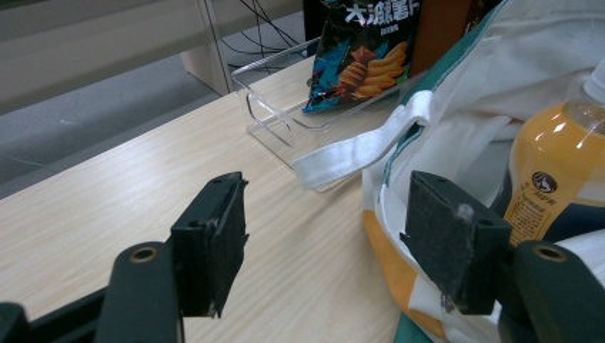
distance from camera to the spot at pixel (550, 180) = 146mm
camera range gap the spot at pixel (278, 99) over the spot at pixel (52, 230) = 144mm
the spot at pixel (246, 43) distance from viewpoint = 2129mm
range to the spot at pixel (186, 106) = 1748mm
